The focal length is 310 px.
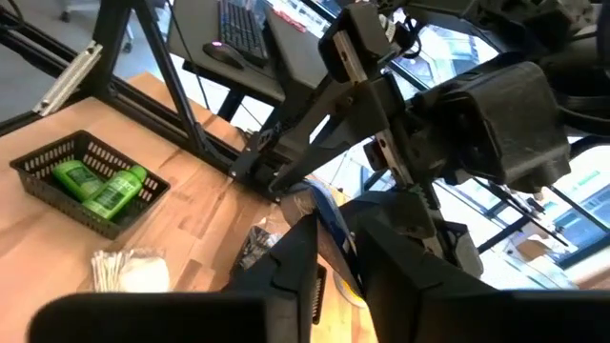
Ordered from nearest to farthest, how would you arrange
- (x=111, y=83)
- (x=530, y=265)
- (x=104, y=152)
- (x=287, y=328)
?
(x=287, y=328)
(x=104, y=152)
(x=111, y=83)
(x=530, y=265)

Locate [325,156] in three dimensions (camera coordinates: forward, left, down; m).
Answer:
(0.182, -0.008, -0.009)

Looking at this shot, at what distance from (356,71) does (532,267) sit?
190.84 inches

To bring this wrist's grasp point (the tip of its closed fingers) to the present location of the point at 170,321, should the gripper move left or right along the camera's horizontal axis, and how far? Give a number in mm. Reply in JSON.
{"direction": "left", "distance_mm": 27}

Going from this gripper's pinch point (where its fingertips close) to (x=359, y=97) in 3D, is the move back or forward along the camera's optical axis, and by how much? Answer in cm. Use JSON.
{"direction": "forward", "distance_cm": 7.1}

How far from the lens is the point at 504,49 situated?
0.23 m

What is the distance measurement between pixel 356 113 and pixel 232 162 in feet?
1.69

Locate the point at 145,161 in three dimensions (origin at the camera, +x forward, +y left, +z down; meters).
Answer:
(0.559, 0.302, -0.018)

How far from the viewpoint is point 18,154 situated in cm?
43.5

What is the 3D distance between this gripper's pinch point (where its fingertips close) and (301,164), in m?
0.08

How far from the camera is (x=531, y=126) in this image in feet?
0.47

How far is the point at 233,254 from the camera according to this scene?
0.53 m

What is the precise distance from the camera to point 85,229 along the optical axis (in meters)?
0.42

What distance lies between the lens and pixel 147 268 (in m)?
0.41

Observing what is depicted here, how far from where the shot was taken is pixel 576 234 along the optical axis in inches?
163.03

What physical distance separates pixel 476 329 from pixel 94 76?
27.75 inches

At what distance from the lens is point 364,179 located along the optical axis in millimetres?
3001

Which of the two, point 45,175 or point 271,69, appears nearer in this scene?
point 45,175

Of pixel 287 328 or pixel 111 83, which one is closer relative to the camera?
pixel 287 328

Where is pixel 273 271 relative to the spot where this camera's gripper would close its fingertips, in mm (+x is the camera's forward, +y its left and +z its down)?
(-44, 19, 2)

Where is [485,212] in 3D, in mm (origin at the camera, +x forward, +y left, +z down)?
(3862, -2189, 520)

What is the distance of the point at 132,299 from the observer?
0.112 feet

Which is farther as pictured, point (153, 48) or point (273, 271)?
point (153, 48)

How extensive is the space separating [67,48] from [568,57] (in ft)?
2.62

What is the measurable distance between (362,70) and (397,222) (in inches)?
3.97

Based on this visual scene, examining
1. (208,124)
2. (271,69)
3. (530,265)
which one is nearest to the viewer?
(208,124)

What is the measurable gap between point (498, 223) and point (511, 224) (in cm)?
113.4
